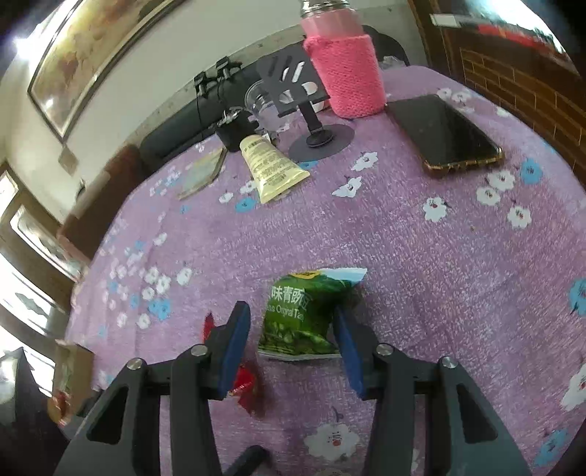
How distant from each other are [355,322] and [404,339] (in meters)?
0.032

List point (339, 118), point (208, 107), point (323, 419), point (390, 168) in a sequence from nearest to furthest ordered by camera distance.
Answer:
point (323, 419), point (390, 168), point (339, 118), point (208, 107)

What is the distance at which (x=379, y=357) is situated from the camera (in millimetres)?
69

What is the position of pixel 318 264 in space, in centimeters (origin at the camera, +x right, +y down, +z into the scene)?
(1.7, 1.1, 14.8)

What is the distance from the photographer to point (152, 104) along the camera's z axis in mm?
1178

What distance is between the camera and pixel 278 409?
0.338 feet

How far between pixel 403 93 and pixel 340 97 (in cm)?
10.2

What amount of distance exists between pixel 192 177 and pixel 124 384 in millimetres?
365

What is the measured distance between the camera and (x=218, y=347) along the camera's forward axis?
0.259 feet

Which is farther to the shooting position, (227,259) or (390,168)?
(227,259)

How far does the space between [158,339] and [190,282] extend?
0.067 meters

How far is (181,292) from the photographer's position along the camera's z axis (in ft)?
0.640

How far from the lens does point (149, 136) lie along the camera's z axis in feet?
4.043

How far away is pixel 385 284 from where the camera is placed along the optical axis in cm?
11.9

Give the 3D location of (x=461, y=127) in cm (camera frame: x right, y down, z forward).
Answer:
(15.6, -11.0, 14.0)

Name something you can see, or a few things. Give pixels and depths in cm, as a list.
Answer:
- purple cloth [421,264]: 11.4 cm
- green pack [306,317]: 10.4 cm

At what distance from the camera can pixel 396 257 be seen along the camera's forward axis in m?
0.125
